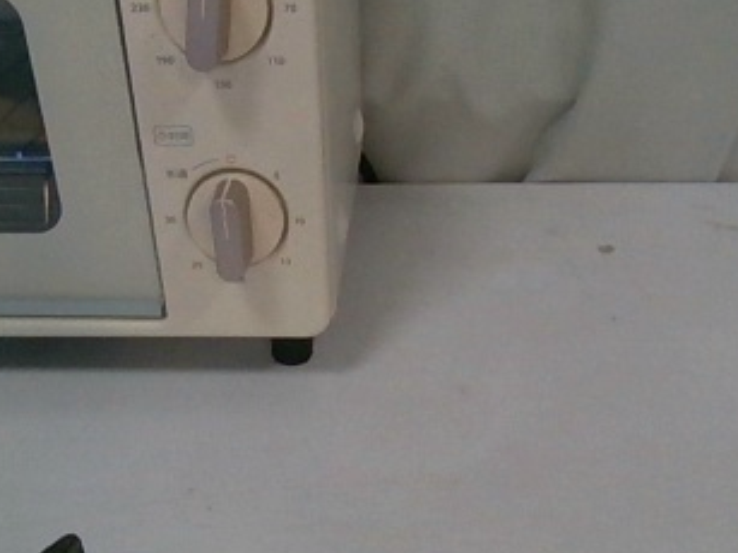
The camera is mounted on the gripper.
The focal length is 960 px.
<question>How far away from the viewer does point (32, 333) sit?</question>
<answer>~36.2 cm</answer>
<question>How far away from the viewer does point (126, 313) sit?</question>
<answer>~36.0 cm</answer>
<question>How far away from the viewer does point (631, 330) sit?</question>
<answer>~41.7 cm</answer>
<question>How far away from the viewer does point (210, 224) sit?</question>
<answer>~33.9 cm</answer>
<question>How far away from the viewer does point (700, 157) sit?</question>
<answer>~53.6 cm</answer>
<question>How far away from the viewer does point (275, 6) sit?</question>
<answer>~30.8 cm</answer>
